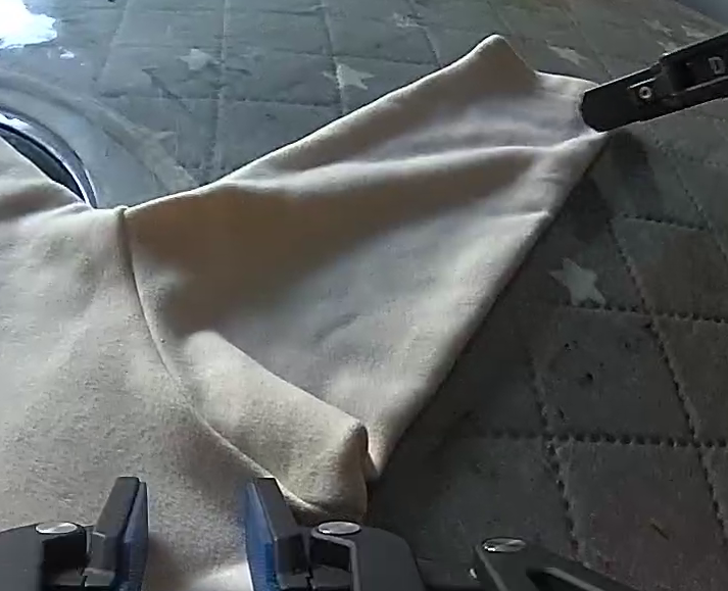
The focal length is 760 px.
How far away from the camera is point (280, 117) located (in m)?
0.317

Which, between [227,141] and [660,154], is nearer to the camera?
[227,141]

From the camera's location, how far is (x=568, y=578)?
0.089 meters

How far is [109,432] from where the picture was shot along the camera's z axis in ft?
0.599

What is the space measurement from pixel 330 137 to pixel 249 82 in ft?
0.250

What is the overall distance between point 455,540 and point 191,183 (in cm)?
16.2

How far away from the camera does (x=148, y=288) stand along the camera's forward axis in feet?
0.694

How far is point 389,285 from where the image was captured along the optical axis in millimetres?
238

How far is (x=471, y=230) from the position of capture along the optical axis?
0.264 metres

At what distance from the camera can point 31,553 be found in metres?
0.087

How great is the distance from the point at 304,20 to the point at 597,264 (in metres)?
0.220

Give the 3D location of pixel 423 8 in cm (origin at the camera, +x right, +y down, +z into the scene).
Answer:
(4.1, -17.2, 43.8)

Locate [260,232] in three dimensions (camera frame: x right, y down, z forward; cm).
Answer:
(-3.2, -2.0, 23.7)

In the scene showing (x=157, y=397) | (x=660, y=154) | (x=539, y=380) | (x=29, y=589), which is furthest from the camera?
(x=660, y=154)

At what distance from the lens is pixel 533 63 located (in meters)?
0.399

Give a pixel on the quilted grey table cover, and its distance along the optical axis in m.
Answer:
(702,373), 0.239 m

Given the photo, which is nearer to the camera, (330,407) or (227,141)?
(330,407)

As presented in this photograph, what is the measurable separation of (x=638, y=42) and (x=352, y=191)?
0.995 ft
